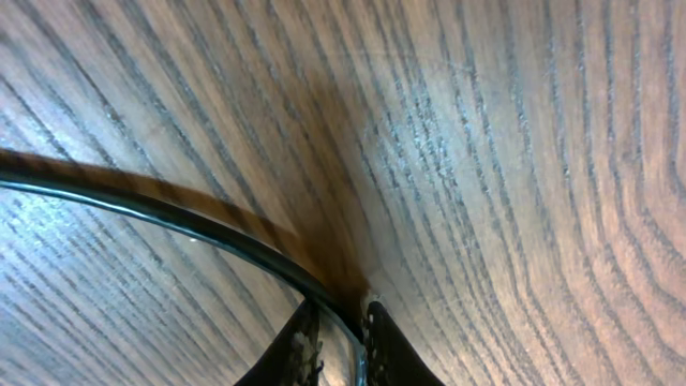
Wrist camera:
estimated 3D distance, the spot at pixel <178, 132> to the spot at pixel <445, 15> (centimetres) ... 6.0
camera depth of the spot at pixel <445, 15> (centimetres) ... 7.1
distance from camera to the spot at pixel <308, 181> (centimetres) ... 8.1
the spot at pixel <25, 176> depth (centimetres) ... 7.1
